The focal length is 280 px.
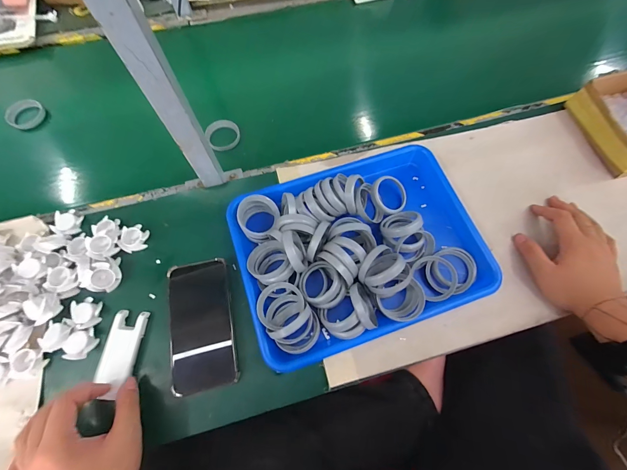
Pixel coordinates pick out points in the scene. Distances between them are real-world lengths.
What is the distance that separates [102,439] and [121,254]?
229 mm

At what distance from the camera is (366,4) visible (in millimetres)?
688

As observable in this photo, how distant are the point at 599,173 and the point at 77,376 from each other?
33.80 inches

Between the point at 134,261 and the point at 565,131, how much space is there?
77.0cm

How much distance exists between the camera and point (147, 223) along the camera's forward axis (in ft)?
1.426

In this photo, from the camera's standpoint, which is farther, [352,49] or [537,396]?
[352,49]

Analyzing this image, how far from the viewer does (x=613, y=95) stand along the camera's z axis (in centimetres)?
55.0

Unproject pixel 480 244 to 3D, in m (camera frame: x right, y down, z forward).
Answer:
(0.234, 0.014, 0.397)

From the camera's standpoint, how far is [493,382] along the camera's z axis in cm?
42.3

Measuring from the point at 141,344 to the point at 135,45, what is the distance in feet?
1.128

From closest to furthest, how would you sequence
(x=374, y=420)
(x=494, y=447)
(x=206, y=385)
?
(x=206, y=385), (x=494, y=447), (x=374, y=420)

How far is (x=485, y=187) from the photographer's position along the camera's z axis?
493mm

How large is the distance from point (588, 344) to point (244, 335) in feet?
1.505

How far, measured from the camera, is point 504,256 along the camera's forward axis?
0.429 m

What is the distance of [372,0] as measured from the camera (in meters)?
0.687

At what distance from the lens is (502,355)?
42.3cm

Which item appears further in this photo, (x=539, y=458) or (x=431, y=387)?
(x=431, y=387)

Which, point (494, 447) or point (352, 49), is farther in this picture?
point (352, 49)

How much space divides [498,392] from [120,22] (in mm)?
613

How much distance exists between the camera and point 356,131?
2.707ft

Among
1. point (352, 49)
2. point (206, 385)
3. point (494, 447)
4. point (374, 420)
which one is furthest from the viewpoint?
point (352, 49)

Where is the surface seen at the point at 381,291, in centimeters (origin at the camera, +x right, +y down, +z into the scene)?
(8.5, 7.0, 35.5)

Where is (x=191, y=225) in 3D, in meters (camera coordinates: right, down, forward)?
(-0.188, -0.014, 0.436)
